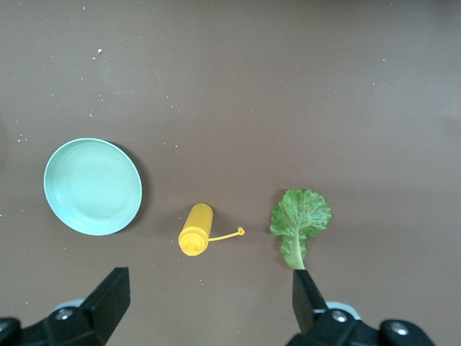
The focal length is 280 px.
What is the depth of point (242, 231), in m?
0.561
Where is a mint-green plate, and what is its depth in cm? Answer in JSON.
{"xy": [93, 187], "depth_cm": 57.0}
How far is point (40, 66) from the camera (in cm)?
53.4
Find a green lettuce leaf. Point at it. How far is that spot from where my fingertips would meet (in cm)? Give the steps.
Where the fingertips would meet: pixel (213, 275), depth ≈ 16.4 cm
Green lettuce leaf: pixel (300, 216), depth ≈ 55.8 cm
Ahead = object depth - fingertip depth = 55.8 - 16.4 = 39.4 cm
Right of the fingertips ≈ 14.8 cm
Down from the fingertips ≈ 2.5 cm
Straight-line distance = sqrt(ahead^2 + right^2 + down^2) = sqrt(39.4^2 + 14.8^2 + 2.5^2) = 42.2 cm
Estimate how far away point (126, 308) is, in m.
0.143
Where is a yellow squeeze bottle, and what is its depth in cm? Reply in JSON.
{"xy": [197, 229], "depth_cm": 43.5}
